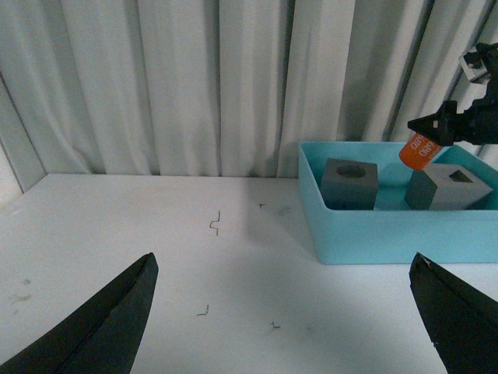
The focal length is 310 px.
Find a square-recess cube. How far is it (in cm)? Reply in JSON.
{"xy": [350, 182], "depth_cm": 49.8}
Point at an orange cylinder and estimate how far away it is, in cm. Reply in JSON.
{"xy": [421, 149], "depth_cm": 41.4}
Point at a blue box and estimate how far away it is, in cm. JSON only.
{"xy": [338, 235], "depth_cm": 42.2}
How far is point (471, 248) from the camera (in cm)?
44.3
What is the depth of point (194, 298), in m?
0.408
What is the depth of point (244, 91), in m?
0.562
